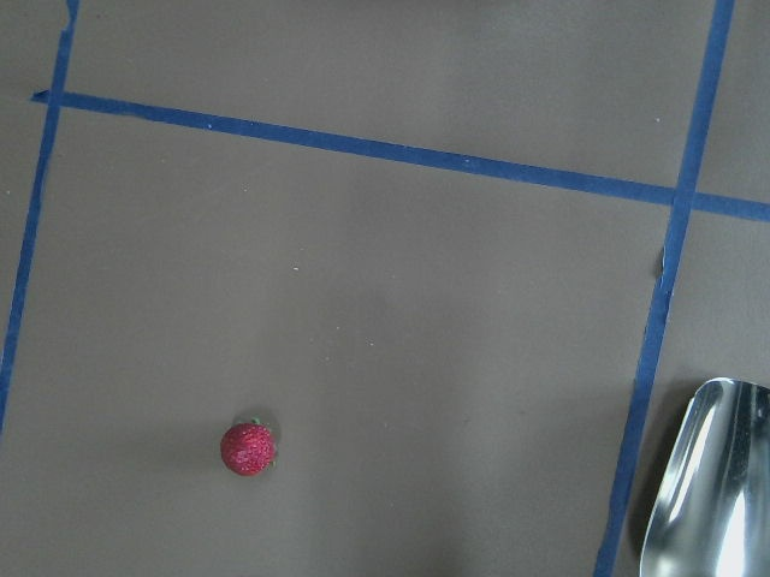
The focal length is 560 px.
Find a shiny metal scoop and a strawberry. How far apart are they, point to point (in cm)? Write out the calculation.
Shiny metal scoop: at (710, 522), depth ~ 29.6 cm
Strawberry: at (247, 445), depth ~ 32.5 cm
Difference in the image plane ~ 25.8 cm
Depth difference = 32.5 - 29.6 = 2.9 cm
Straight-line distance = sqrt(difference in the image plane**2 + depth difference**2) = sqrt(25.8**2 + 2.9**2) = 26.0 cm
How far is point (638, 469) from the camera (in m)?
0.317
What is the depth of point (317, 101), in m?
0.342
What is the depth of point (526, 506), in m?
0.326
